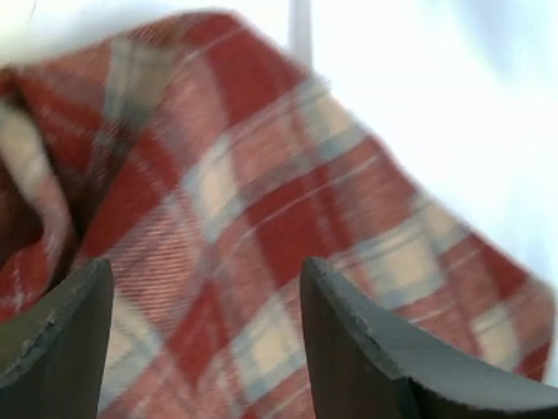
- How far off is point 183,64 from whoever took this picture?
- 10.0 in, roughly.
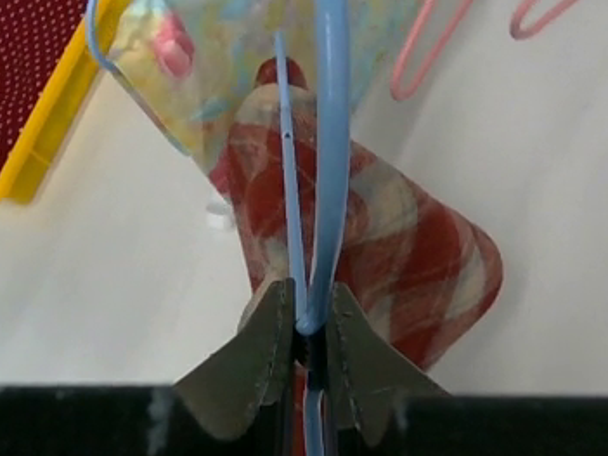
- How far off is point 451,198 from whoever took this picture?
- 24.5 in, roughly.
